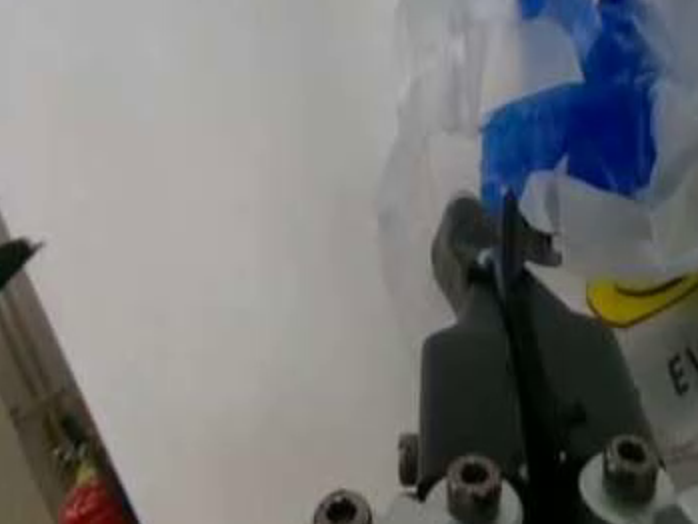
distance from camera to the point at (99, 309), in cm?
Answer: 80.8 centimetres
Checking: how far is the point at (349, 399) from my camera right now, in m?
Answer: 0.620 metres
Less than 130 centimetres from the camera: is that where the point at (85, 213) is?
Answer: Yes
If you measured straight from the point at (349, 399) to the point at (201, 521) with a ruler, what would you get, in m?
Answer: 0.290 metres
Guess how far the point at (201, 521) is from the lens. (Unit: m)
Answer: 0.804 metres
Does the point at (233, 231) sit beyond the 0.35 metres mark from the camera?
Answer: Yes
